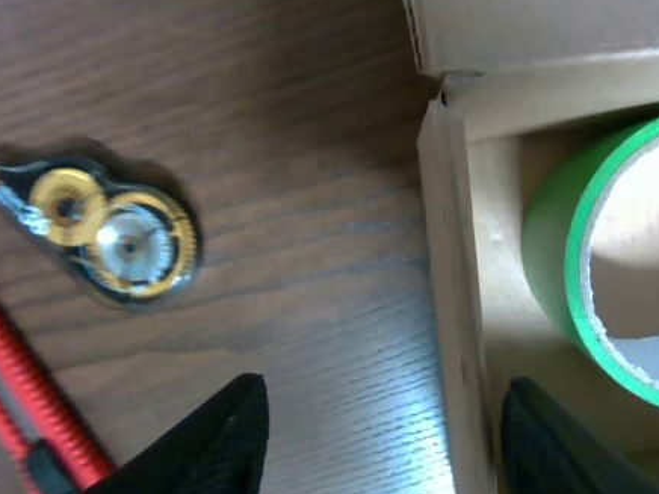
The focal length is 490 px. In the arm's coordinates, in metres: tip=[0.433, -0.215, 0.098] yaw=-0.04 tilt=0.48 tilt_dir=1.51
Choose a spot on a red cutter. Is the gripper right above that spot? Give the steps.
Red cutter: at (30, 416)
Where the gripper would land: (375, 315)
Gap right in the picture ≈ -0.136 m
Gap up in the picture ≈ -0.041 m
Picture right, in the arm's axes = (cos(yaw), sin(yaw)) = (cos(-0.04), sin(-0.04)) = (0.999, -0.040)
Picture up, in the arm's axes = (-sin(yaw), cos(yaw)) = (0.040, 0.999)
Move = gap right · picture right + gap up · picture up = -0.136 · (0.999, -0.040) + (-0.041) · (0.040, 0.999) = (-0.138, -0.036) m
Goal = tip + move = (0.433, -0.215) + (-0.138, -0.036) = (0.295, -0.251) m
Length of the move = √((-0.138)² + (-0.036)²) = 0.143 m
Lined up (within 0.02 m)? 0.143 ≥ 0.02, so no
